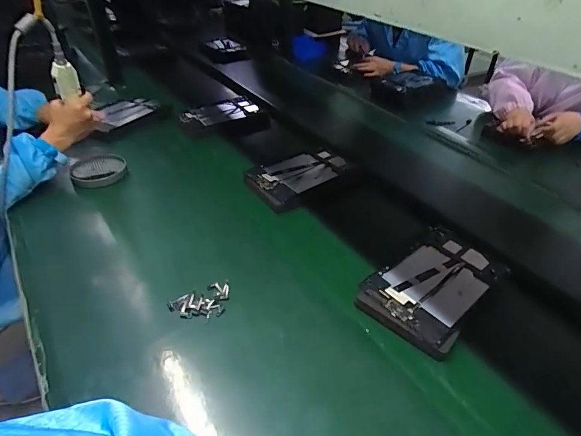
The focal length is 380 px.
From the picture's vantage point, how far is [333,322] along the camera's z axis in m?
0.587

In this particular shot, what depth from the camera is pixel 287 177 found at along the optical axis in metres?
0.865

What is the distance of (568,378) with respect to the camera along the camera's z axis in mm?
659

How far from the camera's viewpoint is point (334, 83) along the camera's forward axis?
5.025ft

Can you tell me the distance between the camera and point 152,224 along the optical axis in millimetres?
821

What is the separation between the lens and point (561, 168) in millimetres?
1018

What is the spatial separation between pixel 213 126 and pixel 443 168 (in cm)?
71.3

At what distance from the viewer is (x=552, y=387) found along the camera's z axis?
663 mm

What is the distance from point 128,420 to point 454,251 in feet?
1.916

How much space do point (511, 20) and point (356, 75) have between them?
4.380 ft

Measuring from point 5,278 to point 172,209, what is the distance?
413mm

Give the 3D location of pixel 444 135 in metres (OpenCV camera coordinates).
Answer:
(0.478, -0.255, 1.143)

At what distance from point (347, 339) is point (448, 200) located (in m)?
0.739

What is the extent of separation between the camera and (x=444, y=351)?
51.8cm

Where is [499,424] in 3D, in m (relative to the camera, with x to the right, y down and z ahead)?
(0.261, 0.258, 0.456)

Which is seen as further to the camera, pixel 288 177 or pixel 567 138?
pixel 567 138

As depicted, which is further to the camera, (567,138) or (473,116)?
(473,116)

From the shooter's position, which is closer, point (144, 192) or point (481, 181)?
point (144, 192)

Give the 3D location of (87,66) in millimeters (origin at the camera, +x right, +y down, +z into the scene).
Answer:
(-777, -582, 1496)

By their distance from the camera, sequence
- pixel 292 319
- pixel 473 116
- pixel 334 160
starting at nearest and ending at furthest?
pixel 292 319
pixel 334 160
pixel 473 116

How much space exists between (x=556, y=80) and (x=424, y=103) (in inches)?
15.41

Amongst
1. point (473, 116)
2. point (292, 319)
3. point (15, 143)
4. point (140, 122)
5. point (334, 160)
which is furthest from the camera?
point (473, 116)

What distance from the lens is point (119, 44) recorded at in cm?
180.1
